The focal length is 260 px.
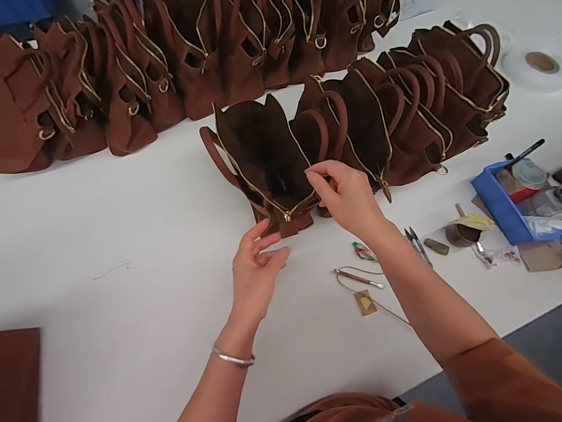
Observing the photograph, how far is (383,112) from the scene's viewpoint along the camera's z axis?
49.9cm

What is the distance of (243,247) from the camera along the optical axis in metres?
0.386

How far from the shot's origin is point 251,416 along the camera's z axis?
1.527 feet

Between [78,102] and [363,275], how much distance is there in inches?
27.38

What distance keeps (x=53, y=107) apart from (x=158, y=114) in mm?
199

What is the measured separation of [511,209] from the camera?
60.2 cm

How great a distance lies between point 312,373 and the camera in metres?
0.503

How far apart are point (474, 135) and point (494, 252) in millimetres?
280

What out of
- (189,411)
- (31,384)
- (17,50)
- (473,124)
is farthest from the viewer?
(17,50)

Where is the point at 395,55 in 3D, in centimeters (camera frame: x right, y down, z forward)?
(26.5, -36.1, 60.6)

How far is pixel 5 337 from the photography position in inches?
16.43

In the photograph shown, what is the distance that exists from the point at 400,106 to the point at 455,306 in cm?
35.3

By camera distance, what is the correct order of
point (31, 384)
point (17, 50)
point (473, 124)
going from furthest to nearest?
1. point (17, 50)
2. point (473, 124)
3. point (31, 384)

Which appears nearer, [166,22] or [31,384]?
[31,384]

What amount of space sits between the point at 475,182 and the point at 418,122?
304 millimetres

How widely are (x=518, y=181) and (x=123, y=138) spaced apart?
0.938m

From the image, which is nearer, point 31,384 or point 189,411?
point 189,411

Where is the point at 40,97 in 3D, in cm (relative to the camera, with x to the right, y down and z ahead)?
(-52.2, -24.6, 56.6)

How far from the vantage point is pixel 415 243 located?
607mm

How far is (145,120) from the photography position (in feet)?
2.080

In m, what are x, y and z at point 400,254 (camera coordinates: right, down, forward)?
(0.149, 0.054, 0.325)

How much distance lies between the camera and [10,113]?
1.798 ft
